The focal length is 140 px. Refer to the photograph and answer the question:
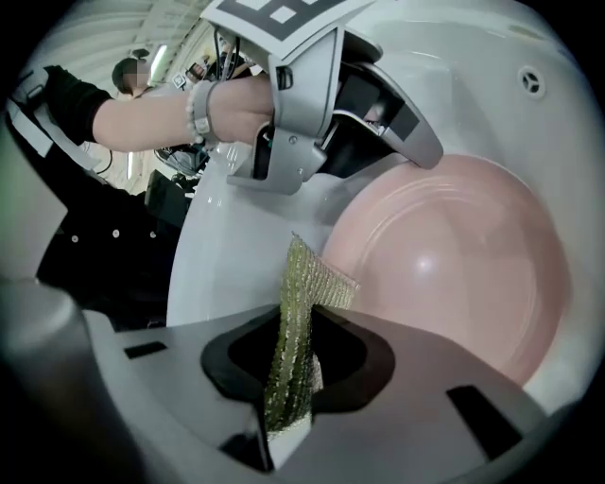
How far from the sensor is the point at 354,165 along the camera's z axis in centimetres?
12.7

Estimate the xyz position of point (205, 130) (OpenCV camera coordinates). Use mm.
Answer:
(-82, -90, 91)

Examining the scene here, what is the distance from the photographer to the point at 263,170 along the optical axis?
0.101 metres

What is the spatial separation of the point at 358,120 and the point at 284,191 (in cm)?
7.1

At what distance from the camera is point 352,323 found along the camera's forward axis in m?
0.070

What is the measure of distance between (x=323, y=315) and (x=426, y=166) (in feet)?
0.443

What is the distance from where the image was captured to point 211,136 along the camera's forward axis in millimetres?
98

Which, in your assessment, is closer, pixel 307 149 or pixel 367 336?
pixel 367 336

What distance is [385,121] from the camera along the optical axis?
6.6 cm

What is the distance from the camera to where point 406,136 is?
6.7 centimetres

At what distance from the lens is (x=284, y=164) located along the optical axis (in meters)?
0.091

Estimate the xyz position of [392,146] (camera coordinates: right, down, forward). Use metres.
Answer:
(0.061, -0.060, 0.077)

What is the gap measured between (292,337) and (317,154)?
0.124 metres

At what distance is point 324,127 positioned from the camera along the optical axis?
0.065 m

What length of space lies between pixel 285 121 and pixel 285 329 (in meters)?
0.123

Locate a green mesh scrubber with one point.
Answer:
(308, 293)

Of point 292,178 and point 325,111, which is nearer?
point 325,111
